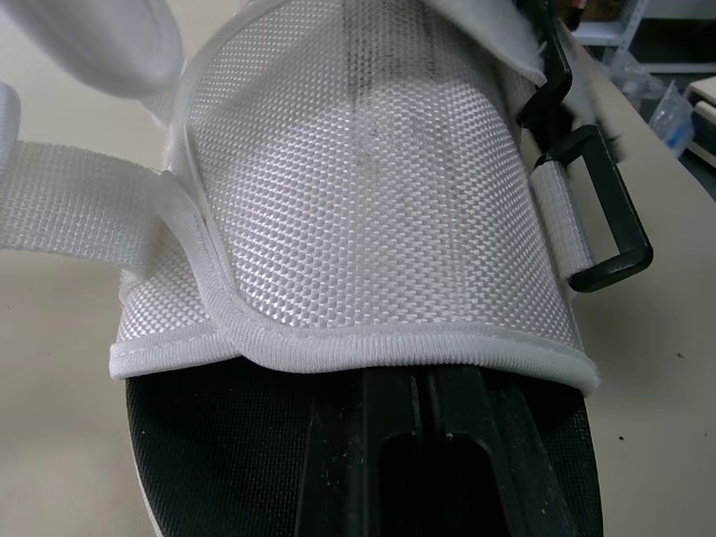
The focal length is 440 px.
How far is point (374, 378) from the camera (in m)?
0.064
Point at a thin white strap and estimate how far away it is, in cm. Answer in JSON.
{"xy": [571, 251], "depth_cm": 9.8}
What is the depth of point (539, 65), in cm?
10.7
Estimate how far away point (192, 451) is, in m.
0.090
